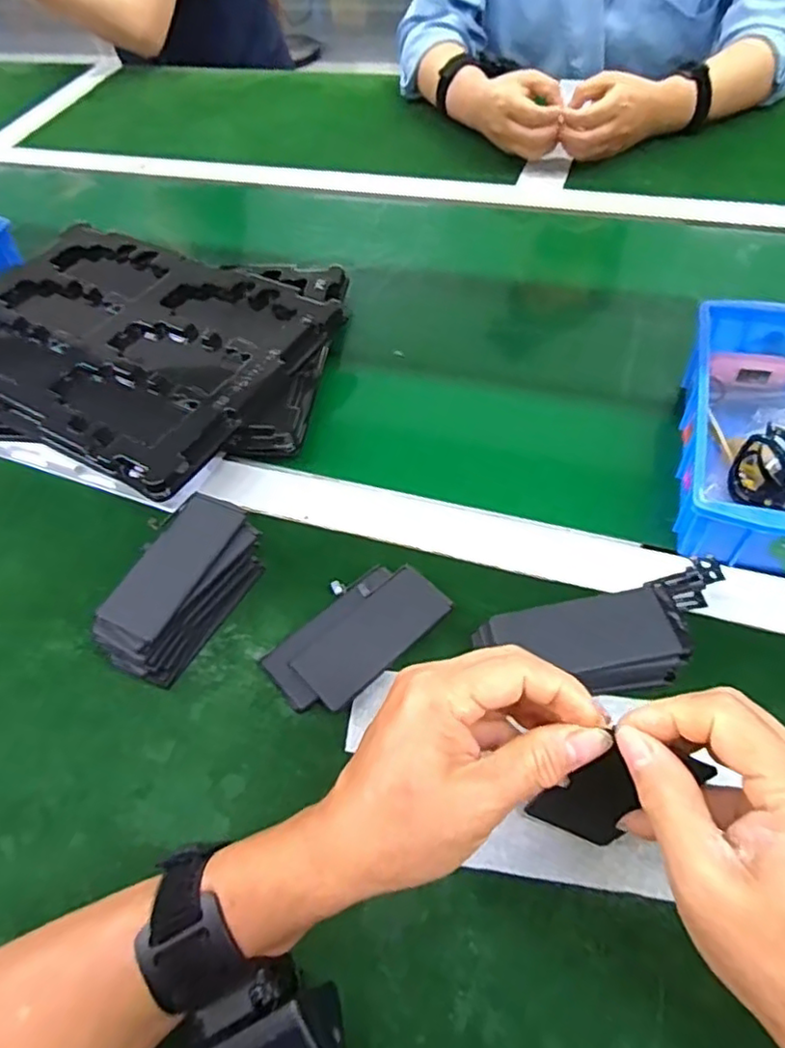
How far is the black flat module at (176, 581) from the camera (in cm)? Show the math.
Opposite edges: (224, 504), (107, 648)
Physical span ≈ 11.2 cm
Span in pixels = sqrt((224 - 107)^2 + (648 - 504)^2) = 186 px
Focal length ≈ 640 px
Depth = focal length * physical span / span in pixels = 640 * 11.2 / 186 = 38.5 cm
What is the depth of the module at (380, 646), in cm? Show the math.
Opposite edges: (312, 691), (434, 585)
Physical span ≈ 9.9 cm
Span in pixels = sqrt((434 - 312)^2 + (691 - 585)^2) = 162 px
Depth = focal length * physical span / span in pixels = 640 * 9.9 / 162 = 39.1 cm
